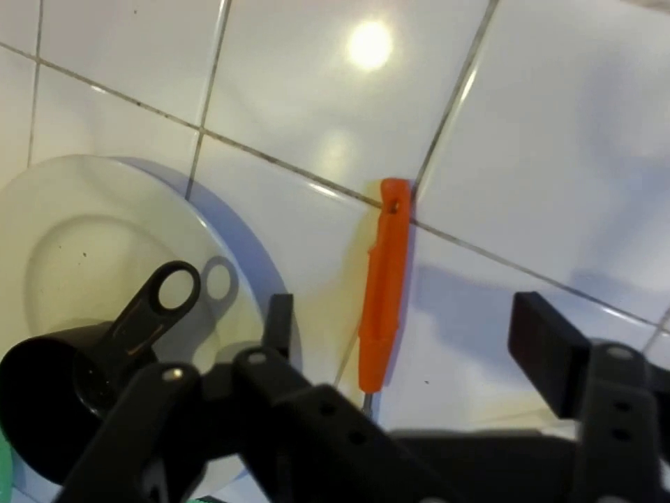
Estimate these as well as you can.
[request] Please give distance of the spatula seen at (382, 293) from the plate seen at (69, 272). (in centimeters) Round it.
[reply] Approximately 19 cm.
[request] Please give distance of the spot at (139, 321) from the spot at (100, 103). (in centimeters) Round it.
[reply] Approximately 13 cm.
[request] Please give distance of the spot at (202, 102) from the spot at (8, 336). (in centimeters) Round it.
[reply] Approximately 21 cm.
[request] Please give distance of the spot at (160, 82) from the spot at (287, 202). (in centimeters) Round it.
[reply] Approximately 9 cm.
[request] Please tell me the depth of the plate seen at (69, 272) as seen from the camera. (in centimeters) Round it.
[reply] Somewhere near 30 cm.
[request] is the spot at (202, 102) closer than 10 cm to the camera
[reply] no
